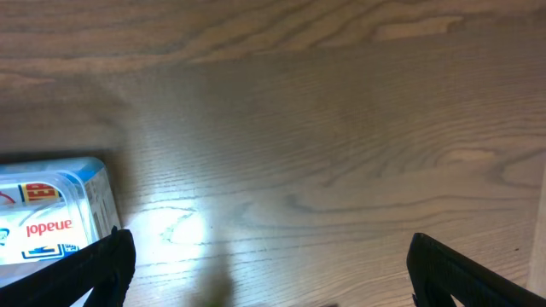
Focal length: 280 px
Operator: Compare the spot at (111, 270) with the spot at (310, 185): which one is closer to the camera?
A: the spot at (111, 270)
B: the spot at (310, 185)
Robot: A
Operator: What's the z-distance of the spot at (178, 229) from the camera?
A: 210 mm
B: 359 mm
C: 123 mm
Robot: B
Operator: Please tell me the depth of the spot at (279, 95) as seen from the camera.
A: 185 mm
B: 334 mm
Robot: B
